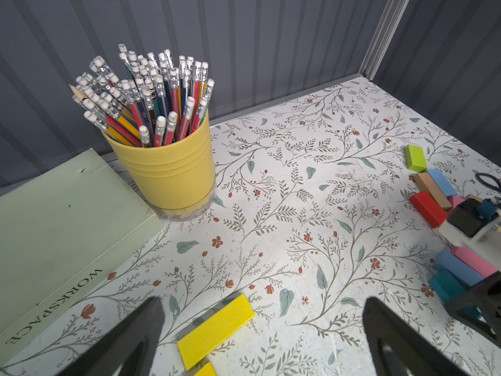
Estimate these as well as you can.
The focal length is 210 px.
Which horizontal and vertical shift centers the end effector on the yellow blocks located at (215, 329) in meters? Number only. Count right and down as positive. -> (-0.054, +0.164)
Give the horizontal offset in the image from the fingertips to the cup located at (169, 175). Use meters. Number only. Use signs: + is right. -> -0.107
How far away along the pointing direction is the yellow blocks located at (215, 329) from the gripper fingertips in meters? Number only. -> 0.088
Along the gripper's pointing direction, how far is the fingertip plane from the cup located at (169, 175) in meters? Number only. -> 0.161
